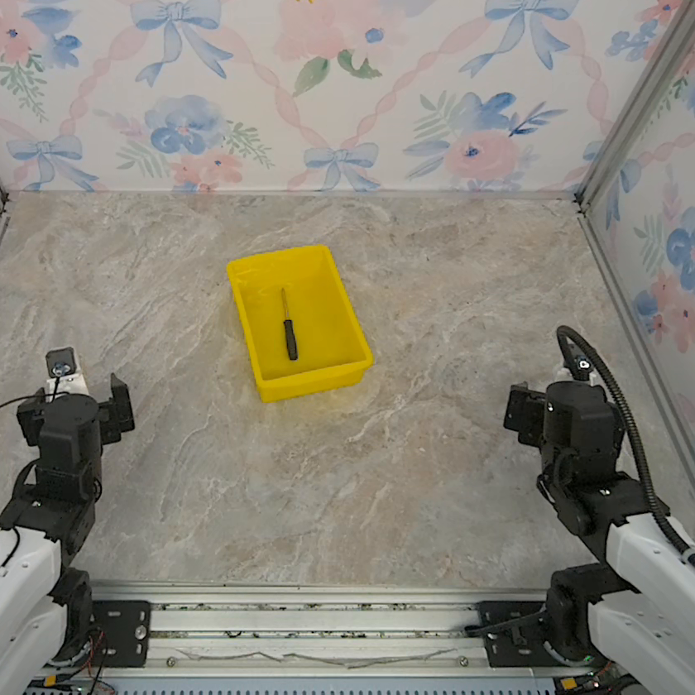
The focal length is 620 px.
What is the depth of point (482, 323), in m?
1.043
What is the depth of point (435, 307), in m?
1.065
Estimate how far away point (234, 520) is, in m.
0.846
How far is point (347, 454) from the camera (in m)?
0.903
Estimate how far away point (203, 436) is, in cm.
92.1
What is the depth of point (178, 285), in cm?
109.1
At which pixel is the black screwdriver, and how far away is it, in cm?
(289, 323), 102.9 cm
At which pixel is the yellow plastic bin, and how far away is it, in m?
(334, 350), 0.988 m
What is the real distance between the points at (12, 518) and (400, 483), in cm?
52.1
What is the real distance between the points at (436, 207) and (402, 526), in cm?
61.5
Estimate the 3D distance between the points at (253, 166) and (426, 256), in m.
0.372
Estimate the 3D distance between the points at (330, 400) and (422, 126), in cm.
53.6
